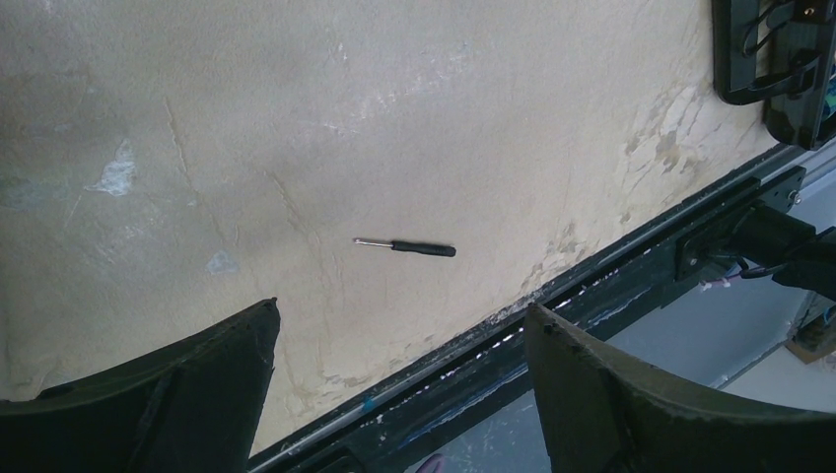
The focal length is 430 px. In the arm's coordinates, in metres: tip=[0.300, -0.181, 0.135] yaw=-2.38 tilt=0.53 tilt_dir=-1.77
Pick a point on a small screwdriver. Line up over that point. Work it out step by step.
Small screwdriver: at (437, 250)
Spot straight below the gripper: (315, 179)
Gap right in the image ≈ 0.082 m
Gap up in the image ≈ -0.071 m
Image right, in the arm's axes = (cos(yaw), sin(yaw)) = (cos(-2.38), sin(-2.38)) = (-0.724, -0.690)
Image up, in the arm's axes = (-sin(yaw), cos(yaw)) = (0.690, -0.724)
Move = gap right * image right + gap up * image up = 0.082 * (-0.724, -0.690) + (-0.071) * (0.690, -0.724) = (-0.108, -0.005) m
Target = tip + move = (0.300, -0.181) + (-0.108, -0.005) = (0.192, -0.186) m
Distance to move = sqrt((-0.108)^2 + (-0.005)^2) = 0.108 m
Lined up already (within 0.02 m)? 0.108 >= 0.02, so no
